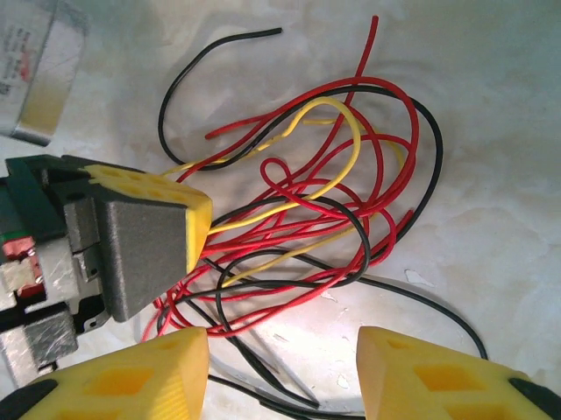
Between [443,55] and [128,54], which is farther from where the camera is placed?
[128,54]

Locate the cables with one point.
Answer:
(355, 141)

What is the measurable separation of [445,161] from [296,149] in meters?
0.08

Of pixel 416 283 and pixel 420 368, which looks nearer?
pixel 420 368

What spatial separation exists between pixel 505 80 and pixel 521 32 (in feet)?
0.07

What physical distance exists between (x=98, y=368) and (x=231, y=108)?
18.4 centimetres

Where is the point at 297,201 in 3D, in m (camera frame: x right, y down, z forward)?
(0.009, -0.006, 0.176)

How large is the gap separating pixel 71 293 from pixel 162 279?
48mm

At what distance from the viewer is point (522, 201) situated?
0.17 meters

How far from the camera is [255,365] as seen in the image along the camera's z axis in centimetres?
22.3

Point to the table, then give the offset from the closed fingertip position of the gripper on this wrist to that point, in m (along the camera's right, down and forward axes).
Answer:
(500, 131), offset (0.110, -0.077, 0.079)

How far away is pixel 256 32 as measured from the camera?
0.21 m

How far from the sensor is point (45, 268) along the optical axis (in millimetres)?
98

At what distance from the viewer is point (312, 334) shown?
0.699 feet

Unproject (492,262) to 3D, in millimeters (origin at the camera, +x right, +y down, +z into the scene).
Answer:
(109, 25, 177)

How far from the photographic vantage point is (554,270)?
0.550 ft

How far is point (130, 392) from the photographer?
0.215ft

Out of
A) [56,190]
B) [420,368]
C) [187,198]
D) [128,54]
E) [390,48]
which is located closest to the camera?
[420,368]

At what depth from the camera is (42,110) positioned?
3.76 inches
